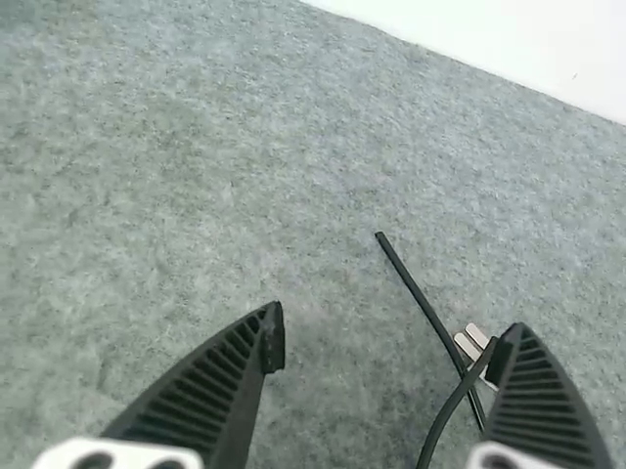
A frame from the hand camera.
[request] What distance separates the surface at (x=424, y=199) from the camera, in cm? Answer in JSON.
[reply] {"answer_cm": 29.1}
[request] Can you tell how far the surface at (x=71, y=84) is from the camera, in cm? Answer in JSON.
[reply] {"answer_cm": 24.0}
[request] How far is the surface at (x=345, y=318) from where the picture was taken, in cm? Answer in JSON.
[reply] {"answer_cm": 22.1}
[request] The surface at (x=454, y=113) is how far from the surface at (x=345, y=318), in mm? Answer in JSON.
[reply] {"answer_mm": 220}
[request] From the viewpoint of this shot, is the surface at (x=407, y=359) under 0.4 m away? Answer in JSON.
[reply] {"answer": true}
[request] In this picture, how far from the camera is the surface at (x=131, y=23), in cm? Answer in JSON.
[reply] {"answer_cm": 28.3}
